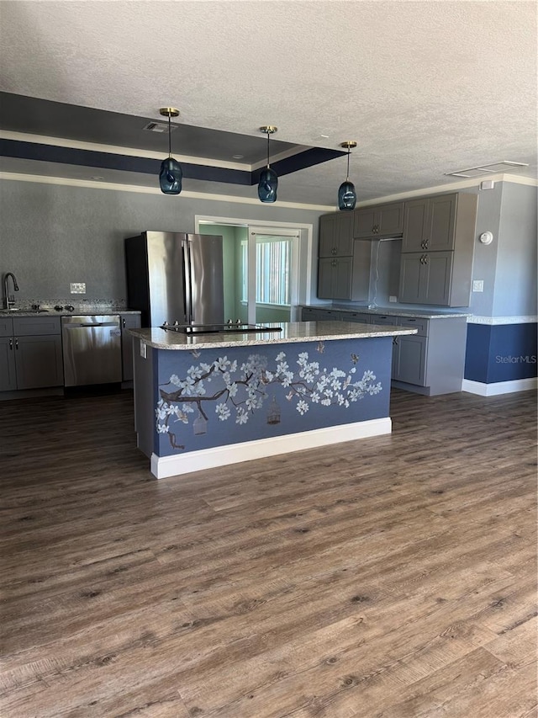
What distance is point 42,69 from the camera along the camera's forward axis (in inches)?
101

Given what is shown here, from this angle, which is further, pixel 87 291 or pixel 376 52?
pixel 87 291

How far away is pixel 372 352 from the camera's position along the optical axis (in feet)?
13.3

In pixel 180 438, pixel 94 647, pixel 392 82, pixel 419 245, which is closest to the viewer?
pixel 94 647

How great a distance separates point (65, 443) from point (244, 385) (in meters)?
1.57

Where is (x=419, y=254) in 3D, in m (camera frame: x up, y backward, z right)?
(1.23, -5.71, 1.78)

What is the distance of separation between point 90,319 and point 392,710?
4686 mm

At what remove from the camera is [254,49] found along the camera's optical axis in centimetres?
231

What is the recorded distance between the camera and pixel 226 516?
2723mm

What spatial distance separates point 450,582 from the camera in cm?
215

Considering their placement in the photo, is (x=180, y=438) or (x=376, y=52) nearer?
(x=376, y=52)

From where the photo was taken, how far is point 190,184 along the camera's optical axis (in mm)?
5621

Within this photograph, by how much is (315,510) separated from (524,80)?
2641mm

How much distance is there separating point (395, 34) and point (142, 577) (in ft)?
8.76

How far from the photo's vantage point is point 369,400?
4113 millimetres

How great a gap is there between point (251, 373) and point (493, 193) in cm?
358

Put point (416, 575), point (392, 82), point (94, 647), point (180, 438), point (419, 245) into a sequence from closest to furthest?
point (94, 647), point (416, 575), point (392, 82), point (180, 438), point (419, 245)

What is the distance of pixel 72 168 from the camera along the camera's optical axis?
190 inches

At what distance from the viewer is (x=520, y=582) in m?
2.15

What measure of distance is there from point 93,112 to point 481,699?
4330 millimetres

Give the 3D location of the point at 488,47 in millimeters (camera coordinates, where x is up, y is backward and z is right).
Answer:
(1458, -2268, 1031)

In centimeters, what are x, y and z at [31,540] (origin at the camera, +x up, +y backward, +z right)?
(-91, -243, -119)

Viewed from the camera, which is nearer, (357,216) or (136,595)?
(136,595)
